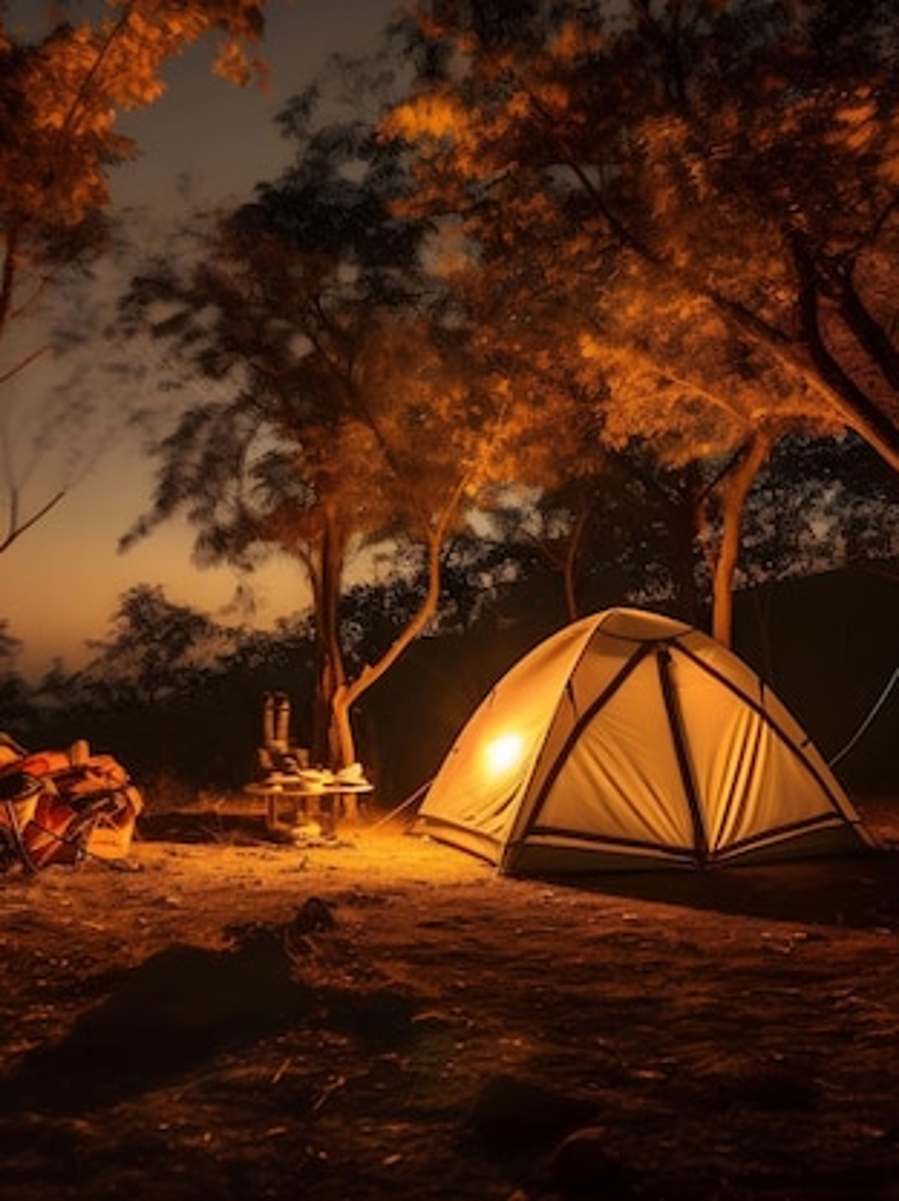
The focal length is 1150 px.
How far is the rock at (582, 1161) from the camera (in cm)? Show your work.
Edge pixels: (548, 1168), (624, 1168)
Real size ≈ 26.3 cm
Size in the image = 624 − 548 = 76 px
Depth = focal length × real size / size in the image = 1150 × 26.3 / 76 = 398.0 cm
